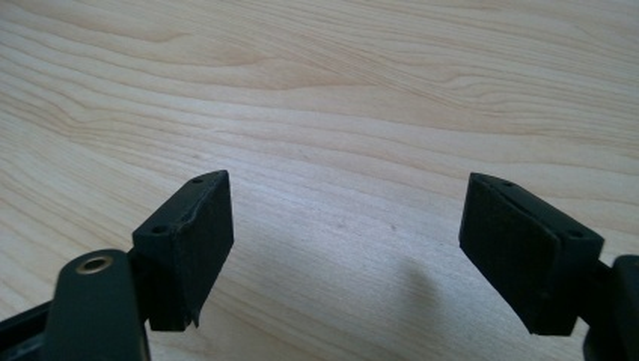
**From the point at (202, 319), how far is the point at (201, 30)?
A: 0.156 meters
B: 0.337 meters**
A

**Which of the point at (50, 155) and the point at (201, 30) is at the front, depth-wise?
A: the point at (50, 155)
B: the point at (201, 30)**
A

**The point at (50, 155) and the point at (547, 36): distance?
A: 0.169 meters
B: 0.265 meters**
B

